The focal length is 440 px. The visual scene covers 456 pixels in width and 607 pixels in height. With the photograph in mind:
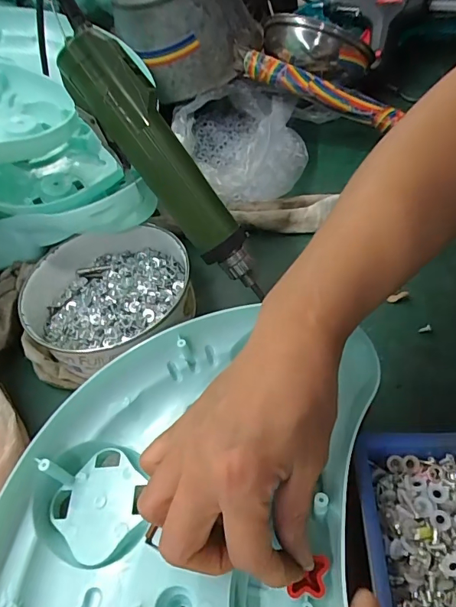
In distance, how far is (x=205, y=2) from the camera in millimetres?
431

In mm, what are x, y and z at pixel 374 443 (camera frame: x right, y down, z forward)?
(82, 78, 245)

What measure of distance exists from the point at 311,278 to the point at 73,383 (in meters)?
0.22

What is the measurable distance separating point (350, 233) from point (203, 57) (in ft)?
1.04

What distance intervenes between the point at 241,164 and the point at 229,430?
276 mm

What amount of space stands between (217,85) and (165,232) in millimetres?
202

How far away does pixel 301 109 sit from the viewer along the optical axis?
50.8cm

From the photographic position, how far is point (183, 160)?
0.34 m

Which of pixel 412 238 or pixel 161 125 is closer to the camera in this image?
pixel 412 238

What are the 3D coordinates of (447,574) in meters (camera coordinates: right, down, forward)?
(0.104, 0.128, 0.207)

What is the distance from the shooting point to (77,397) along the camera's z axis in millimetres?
286

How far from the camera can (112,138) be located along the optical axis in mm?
325

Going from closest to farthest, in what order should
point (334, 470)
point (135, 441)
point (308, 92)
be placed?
1. point (334, 470)
2. point (135, 441)
3. point (308, 92)

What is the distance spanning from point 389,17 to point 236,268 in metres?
0.36

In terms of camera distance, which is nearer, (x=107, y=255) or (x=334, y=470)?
(x=334, y=470)

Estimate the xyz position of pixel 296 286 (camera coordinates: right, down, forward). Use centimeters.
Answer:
(3.7, -0.9, 23.5)

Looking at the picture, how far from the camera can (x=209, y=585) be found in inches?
9.03

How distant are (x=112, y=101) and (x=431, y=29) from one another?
0.40 metres

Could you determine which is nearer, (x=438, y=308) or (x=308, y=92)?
(x=438, y=308)

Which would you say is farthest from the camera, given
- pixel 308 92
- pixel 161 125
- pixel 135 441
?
pixel 308 92

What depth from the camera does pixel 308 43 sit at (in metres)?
0.46

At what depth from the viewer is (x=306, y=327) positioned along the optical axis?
0.22 metres

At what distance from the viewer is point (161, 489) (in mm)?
225
